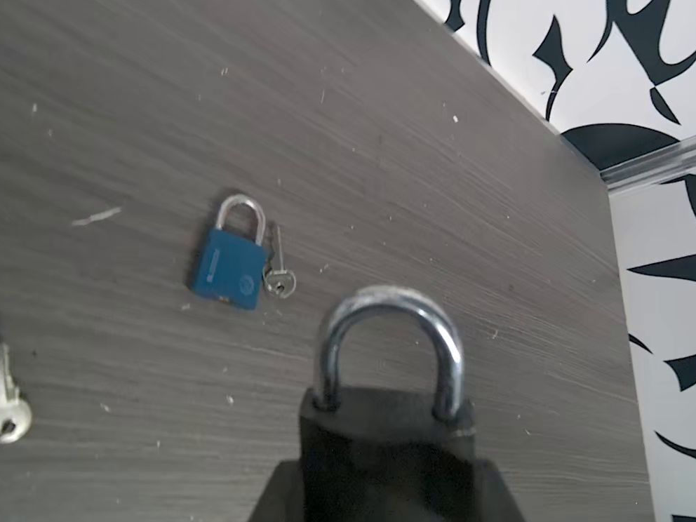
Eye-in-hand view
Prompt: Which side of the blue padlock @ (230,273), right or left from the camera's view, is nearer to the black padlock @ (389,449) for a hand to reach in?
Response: right

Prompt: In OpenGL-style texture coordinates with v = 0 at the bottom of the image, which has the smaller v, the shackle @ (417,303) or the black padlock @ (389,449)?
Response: the black padlock

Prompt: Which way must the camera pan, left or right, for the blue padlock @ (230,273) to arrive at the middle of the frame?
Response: left

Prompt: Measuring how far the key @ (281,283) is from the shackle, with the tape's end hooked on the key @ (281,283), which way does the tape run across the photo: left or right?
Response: right

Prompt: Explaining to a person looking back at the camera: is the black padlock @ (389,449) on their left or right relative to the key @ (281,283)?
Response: left

